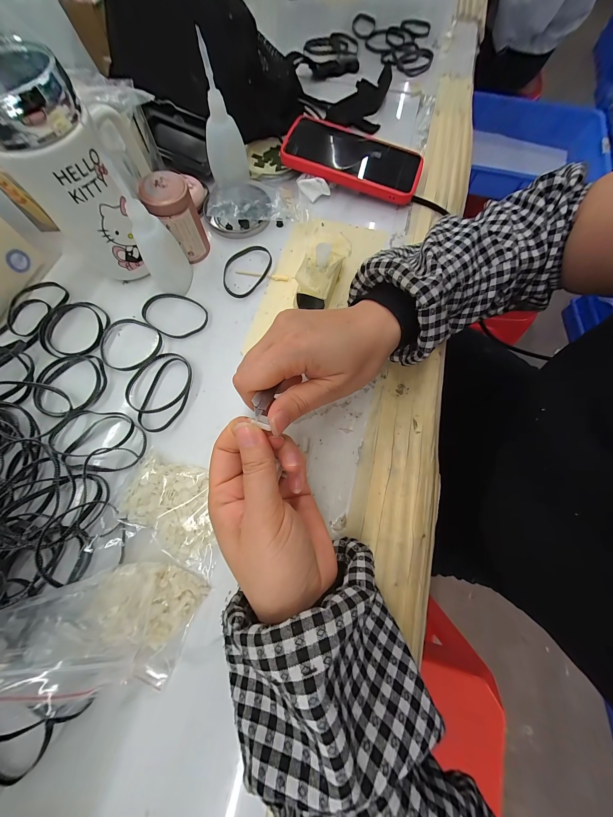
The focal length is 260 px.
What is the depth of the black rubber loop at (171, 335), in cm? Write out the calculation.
Opposite edges: (141, 315), (208, 315)
Physical size ≈ 7.0 cm
Apparent size = 208 - 141 = 67 px
Distance from the camera = focal length * physical size / apparent size = 260 * 7.0 / 67 = 27.2 cm
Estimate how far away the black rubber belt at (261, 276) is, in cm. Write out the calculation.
Opposite edges: (247, 247), (247, 297)
Physical size ≈ 5.6 cm
Apparent size = 297 - 247 = 50 px
Distance from the camera = focal length * physical size / apparent size = 260 * 5.6 / 50 = 29.1 cm
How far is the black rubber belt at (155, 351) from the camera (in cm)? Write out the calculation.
Opposite edges: (100, 346), (162, 345)
Physical size ≈ 6.2 cm
Apparent size = sqrt((162 - 100)^2 + (346 - 345)^2) = 62 px
Distance from the camera = focal length * physical size / apparent size = 260 * 6.2 / 62 = 26.0 cm
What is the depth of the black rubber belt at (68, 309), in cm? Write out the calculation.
Opposite edges: (39, 329), (106, 329)
Physical size ≈ 6.8 cm
Apparent size = 106 - 39 = 67 px
Distance from the camera = focal length * physical size / apparent size = 260 * 6.8 / 67 = 26.4 cm
